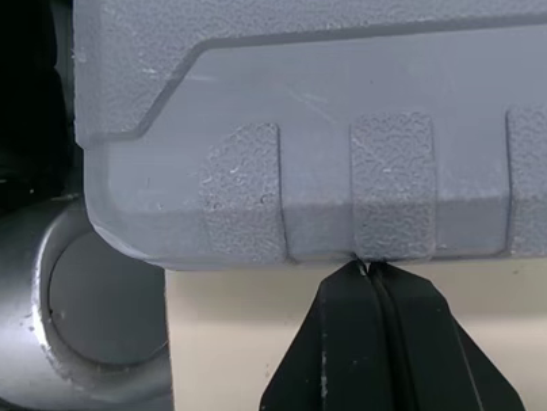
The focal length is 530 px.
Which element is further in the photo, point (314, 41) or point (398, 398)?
point (314, 41)

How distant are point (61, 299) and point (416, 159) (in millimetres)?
164

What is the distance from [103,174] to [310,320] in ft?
0.15

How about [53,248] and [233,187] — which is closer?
[233,187]

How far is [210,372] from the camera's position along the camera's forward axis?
0.14 m

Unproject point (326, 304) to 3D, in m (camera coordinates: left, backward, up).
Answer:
(-0.008, -0.075, -0.014)

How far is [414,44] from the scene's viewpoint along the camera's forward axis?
8.5cm

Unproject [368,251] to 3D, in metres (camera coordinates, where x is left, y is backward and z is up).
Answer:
(-0.016, -0.089, -0.008)

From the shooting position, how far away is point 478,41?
0.08m

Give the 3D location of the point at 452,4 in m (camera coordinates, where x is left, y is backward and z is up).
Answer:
(-0.029, -0.084, 0.032)

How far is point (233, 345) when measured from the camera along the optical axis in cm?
13.5

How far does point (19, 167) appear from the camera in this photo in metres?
0.23

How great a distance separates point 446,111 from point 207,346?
0.09m

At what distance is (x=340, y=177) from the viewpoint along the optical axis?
0.280ft

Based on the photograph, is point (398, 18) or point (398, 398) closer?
point (398, 398)

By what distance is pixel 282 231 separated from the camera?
3.51 inches

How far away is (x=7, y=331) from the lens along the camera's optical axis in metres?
0.20

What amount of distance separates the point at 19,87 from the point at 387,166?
193mm

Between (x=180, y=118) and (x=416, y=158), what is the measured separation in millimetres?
40

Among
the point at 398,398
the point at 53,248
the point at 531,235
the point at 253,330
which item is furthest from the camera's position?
the point at 53,248

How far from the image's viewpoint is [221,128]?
9.1 centimetres

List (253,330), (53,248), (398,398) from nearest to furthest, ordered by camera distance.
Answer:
(398,398) → (253,330) → (53,248)
